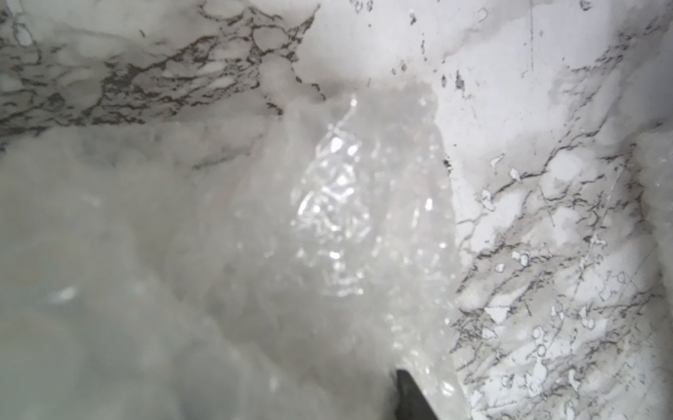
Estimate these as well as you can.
1. The surface at (x=596, y=201) nearer to the lens than the surface at (x=494, y=223)? (Y/N)
N
2. Need the camera-distance difference: the surface at (x=500, y=12) minus the surface at (x=15, y=14).
Roughly 7.1 cm farther from the camera.
3. What's the z-distance of the surface at (x=126, y=80) from the camera?
Its depth is about 9.9 cm.
4. Distance of the surface at (x=601, y=93) from camera < 8 cm? (Y/N)
N
5. how far away is the surface at (x=343, y=39) from the camera in this shot
Approximately 12.8 cm.
